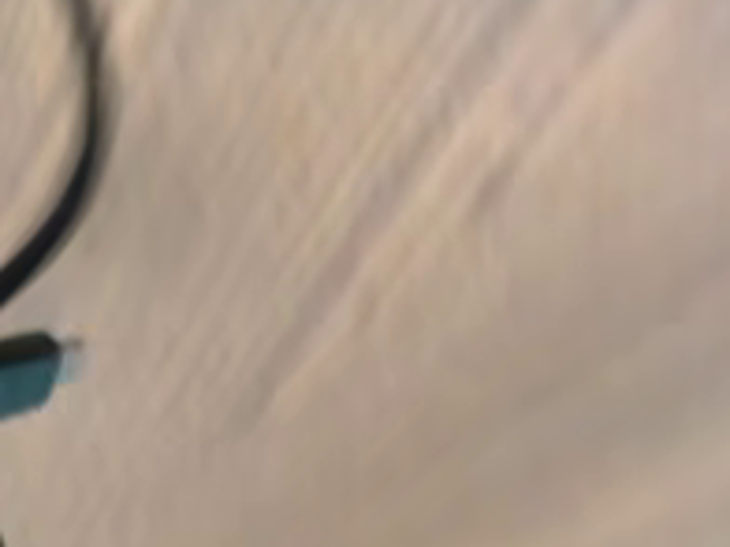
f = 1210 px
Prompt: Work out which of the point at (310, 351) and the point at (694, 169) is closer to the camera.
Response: the point at (694, 169)

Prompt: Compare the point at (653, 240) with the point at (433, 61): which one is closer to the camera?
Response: the point at (433, 61)

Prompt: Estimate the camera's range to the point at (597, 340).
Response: 445 mm

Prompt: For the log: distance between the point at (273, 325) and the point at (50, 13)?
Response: 166 mm

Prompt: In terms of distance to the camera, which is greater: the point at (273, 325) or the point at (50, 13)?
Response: the point at (273, 325)

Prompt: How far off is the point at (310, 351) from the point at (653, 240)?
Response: 113 mm

